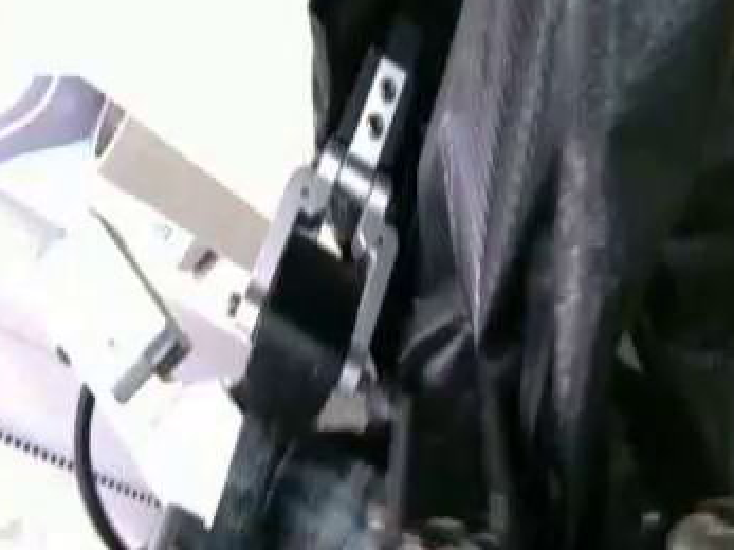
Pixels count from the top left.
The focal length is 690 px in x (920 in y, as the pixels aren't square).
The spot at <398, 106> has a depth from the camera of 220 mm.
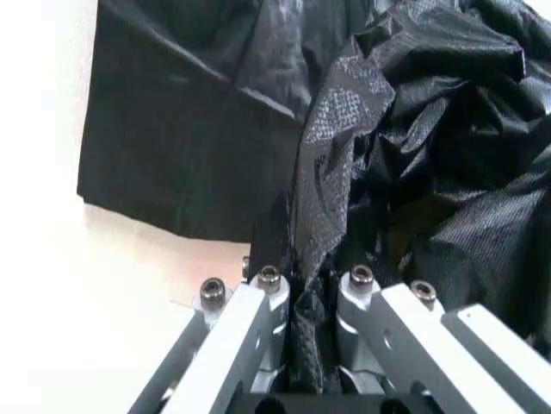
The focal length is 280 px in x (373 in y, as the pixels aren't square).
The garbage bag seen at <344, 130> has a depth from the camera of 112 mm.
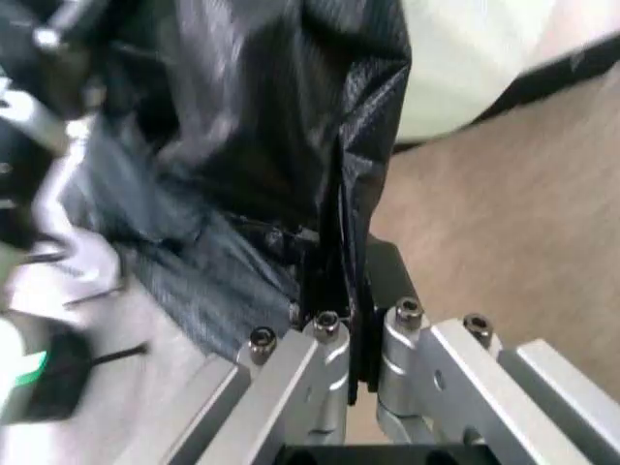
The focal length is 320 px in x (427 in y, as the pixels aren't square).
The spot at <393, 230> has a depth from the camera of 614 mm.
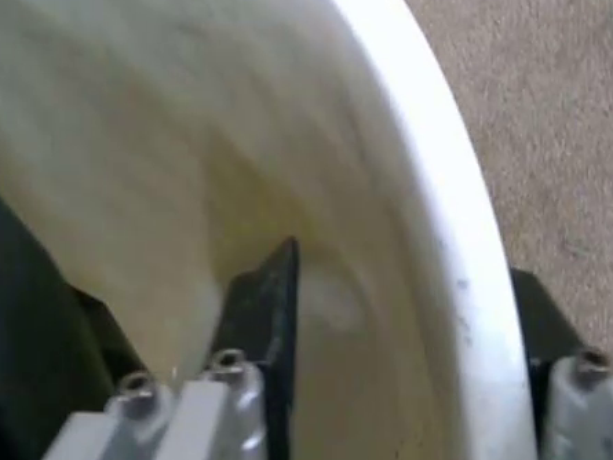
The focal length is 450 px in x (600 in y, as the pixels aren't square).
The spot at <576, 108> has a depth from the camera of 329 mm.
